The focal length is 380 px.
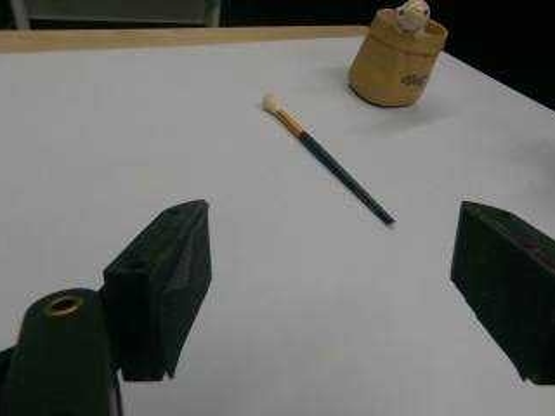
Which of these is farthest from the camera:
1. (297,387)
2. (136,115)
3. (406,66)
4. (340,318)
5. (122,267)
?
(406,66)

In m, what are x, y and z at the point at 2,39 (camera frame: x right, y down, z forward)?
(-0.268, -0.165, 0.375)

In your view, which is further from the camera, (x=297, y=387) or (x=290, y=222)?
(x=290, y=222)

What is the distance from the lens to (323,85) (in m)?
0.401

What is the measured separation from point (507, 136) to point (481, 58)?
31.8 cm

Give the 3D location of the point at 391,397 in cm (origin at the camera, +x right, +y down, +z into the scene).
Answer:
(5.1, 8.6, 16.7)

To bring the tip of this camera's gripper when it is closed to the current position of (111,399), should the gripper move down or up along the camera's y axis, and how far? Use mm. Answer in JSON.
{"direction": "down", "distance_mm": 18}

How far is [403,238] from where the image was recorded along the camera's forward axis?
248 millimetres

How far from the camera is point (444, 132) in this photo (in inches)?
14.91

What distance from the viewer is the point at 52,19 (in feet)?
4.695

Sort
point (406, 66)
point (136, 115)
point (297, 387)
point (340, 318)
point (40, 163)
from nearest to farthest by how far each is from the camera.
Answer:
1. point (297, 387)
2. point (340, 318)
3. point (40, 163)
4. point (136, 115)
5. point (406, 66)

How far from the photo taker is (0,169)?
0.223m

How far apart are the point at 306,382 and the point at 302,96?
280mm

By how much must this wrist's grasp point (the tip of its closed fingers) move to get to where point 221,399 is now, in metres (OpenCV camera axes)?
(-0.038, 0.072, 0.041)

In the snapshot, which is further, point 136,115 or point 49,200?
point 136,115

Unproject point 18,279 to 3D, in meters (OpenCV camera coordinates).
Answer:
(-0.118, 0.033, 0.175)

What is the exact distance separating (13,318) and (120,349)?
125 mm

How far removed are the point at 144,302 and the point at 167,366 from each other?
1.5cm

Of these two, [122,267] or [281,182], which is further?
[281,182]

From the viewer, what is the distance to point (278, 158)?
0.286 m

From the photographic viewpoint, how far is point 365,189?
28.0 centimetres

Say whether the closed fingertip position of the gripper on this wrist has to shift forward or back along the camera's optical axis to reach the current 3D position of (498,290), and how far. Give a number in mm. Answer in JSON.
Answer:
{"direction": "back", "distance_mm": 30}

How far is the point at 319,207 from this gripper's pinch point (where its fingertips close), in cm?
14.4

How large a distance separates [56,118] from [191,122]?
3.65 inches

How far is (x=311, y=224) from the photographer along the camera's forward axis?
0.789ft

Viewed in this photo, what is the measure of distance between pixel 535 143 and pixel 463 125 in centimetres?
8.6

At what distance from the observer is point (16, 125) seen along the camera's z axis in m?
0.254
